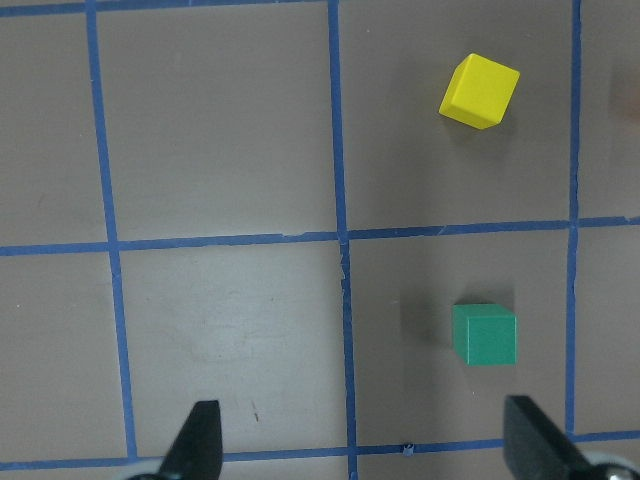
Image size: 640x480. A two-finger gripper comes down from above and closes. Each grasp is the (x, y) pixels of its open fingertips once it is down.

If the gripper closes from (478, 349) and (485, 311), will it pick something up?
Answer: No

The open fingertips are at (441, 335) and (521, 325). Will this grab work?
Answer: Yes

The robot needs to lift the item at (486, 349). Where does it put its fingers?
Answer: [[474, 368], [489, 292]]

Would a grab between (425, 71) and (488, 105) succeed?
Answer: No

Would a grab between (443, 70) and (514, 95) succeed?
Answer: Yes

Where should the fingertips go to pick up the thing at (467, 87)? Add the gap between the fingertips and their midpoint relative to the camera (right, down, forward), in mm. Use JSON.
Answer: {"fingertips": [[440, 81], [507, 109]], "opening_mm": 72, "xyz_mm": [148, -143, 453]}

